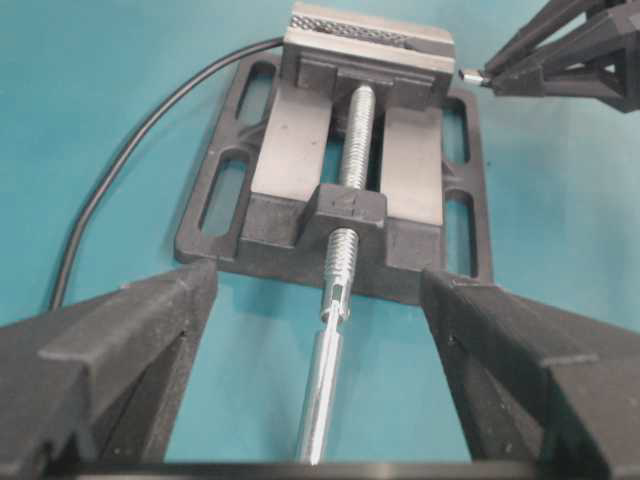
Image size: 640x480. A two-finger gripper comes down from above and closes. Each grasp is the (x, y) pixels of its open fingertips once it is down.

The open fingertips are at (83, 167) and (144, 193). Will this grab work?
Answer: Yes

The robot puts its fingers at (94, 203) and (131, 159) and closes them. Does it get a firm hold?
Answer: No

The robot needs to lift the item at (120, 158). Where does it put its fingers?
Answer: [[112, 143], [156, 164]]

